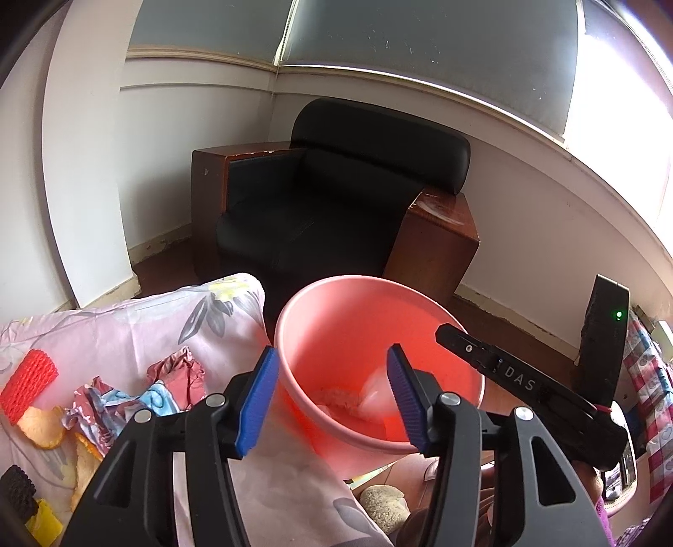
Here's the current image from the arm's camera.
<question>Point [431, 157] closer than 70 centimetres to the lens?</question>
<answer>No.</answer>
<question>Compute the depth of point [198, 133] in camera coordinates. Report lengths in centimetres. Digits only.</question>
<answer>97.9</answer>
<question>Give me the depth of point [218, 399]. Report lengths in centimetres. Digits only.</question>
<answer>7.6</answer>
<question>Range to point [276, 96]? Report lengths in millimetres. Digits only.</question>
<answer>1239</answer>
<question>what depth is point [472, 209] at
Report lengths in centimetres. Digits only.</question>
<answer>108.8</answer>
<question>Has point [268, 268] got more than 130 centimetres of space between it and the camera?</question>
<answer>No.</answer>
